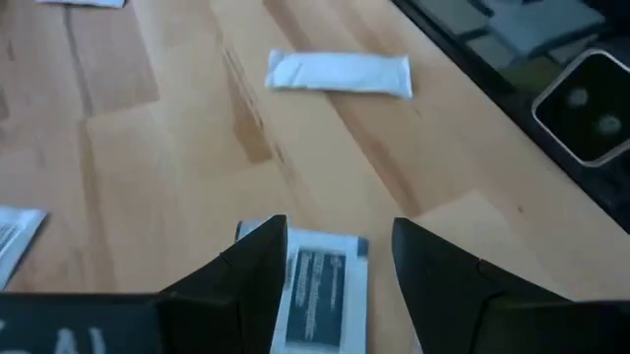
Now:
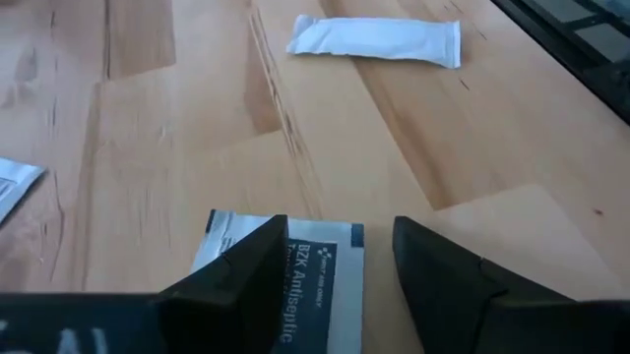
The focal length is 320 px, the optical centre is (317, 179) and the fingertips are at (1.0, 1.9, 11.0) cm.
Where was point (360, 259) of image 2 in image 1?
[365, 266]
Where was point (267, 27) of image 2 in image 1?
[243, 61]
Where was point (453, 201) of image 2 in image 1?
[420, 210]
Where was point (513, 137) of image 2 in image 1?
[457, 154]
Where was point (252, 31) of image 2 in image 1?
[229, 66]
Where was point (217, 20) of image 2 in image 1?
[192, 54]
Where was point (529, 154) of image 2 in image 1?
[469, 168]
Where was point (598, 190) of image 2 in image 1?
[518, 192]
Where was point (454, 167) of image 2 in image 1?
[418, 182]
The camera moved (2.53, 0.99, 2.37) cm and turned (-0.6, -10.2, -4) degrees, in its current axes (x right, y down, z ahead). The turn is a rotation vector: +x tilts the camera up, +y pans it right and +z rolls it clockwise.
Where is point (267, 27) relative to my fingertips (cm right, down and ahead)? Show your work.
Same point in image 1: (243, 61)
Lens distortion: small
With the camera's turn undone = (243, 61) rotated by (0.6, 10.2, 4) degrees = (309, 57)
Shift in x = 309 − 267 = 42 px
Pixels from centre = 309 − 317 = -8 px
Depth = (focal length × move right − pixels from centre × move ahead) / shift = (320 × 2.53 − (-8) × 2.37) / 42 = (809.6 − (-18.96)) / 42 = 828.56 / 42 = 19.7 cm
Right of the camera = (x − centre x) × depth / focal length = (267 − 317) × 19.7 / 320 = -3.1 cm
Down from the camera = (y − centre y) × depth / focal length = (27 − 179) × 19.7 / 320 = -9.4 cm
Offset = (right, down, depth) − fingertips = (-3.1, -9.4, 19.7) − (1.0, 1.9, 11.0) = (-4.1, -11.3, 8.7) cm
Would closing now pinch that exact spot? no
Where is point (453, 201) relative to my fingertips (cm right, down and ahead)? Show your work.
Same point in image 1: (420, 210)
Lens distortion: small
With the camera's turn undone = (420, 210) rotated by (0.6, 10.2, 4) degrees = (485, 219)
Shift in x = 485 − 453 = 32 px
Pixels from centre = 485 − 317 = 168 px
Depth = (focal length × move right − pixels from centre × move ahead) / shift = (320 × 2.53 − 168 × 2.37) / 32 = (809.6 − 398.16) / 32 = 411.44 / 32 = 12.9 cm
Right of the camera = (x − centre x) × depth / focal length = (453 − 317) × 12.9 / 320 = 5.5 cm
Down from the camera = (y − centre y) × depth / focal length = (201 − 179) × 12.9 / 320 = 0.9 cm
Offset = (right, down, depth) − fingertips = (5.5, 0.9, 12.9) − (1.0, 1.9, 11.0) = (4.5, -1.0, 1.9) cm
Would closing now pinch that exact spot? no
